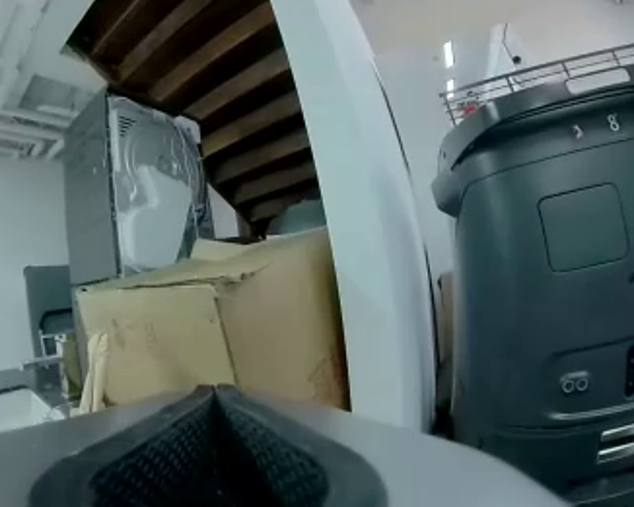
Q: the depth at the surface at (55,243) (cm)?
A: 197.9
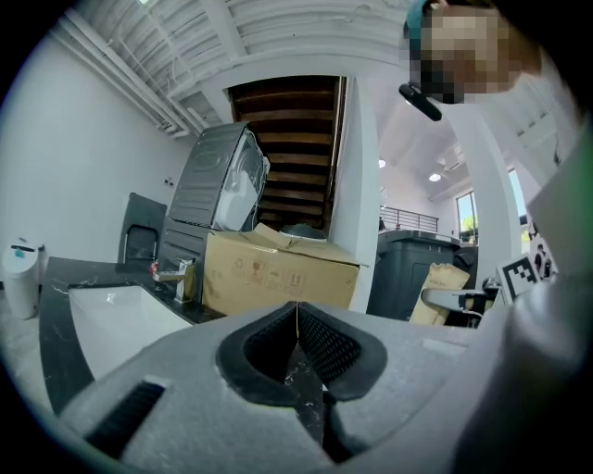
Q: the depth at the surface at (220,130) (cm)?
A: 90.1
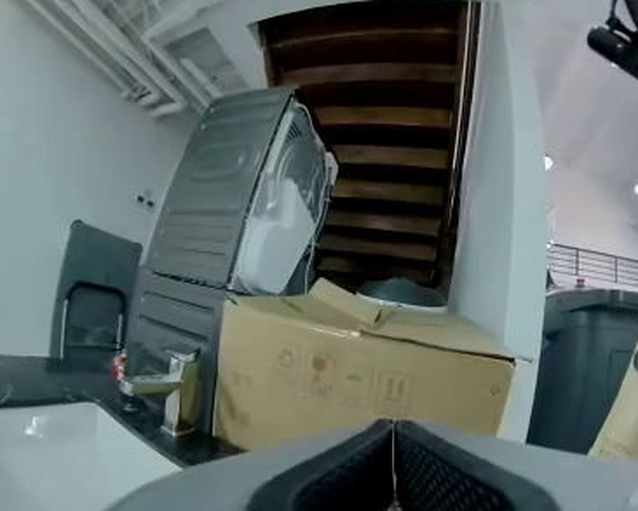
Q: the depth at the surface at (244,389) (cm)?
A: 45.9
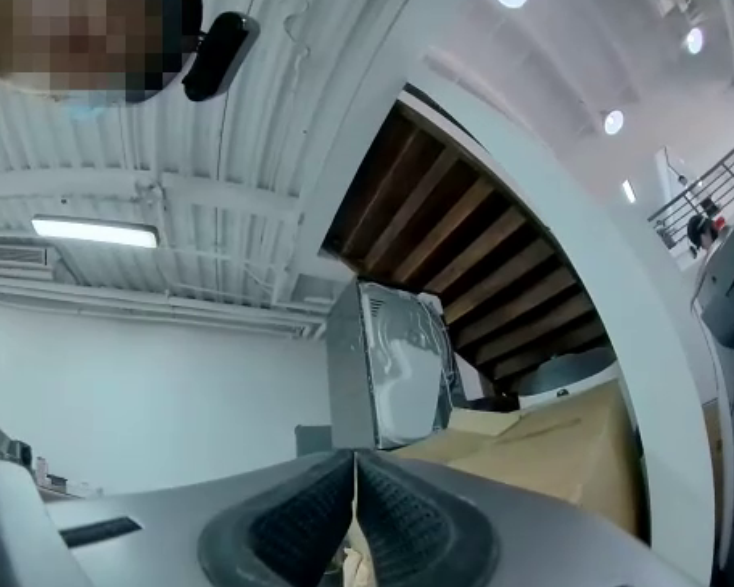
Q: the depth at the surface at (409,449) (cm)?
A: 64.5
